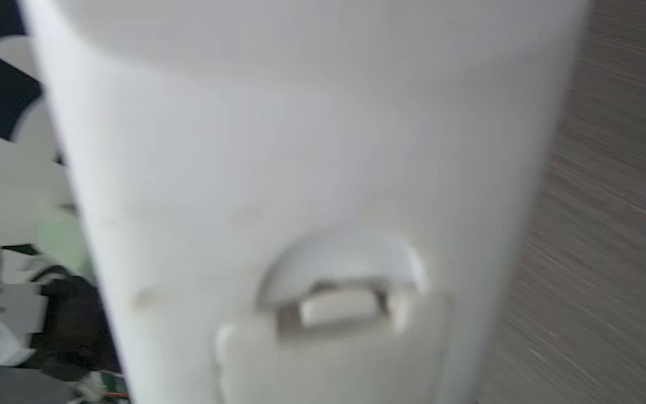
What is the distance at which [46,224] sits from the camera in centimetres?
72.4

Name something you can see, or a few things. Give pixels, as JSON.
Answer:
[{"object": "remote control", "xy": [290, 20]}]

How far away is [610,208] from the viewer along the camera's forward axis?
0.342 meters

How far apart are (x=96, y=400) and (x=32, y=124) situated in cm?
40.2

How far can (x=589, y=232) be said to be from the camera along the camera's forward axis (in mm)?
344

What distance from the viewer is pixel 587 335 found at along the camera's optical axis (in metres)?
0.327

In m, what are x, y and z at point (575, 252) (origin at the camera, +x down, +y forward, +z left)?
(0.035, 0.346, -0.199)

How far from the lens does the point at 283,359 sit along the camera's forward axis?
55 mm

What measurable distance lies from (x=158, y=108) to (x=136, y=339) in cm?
2.7

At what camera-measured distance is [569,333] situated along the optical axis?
33.3 centimetres

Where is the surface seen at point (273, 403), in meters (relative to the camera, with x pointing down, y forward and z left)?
(0.024, 0.057, 0.006)

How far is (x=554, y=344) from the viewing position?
33.7cm

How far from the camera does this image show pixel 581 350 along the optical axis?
32.8cm
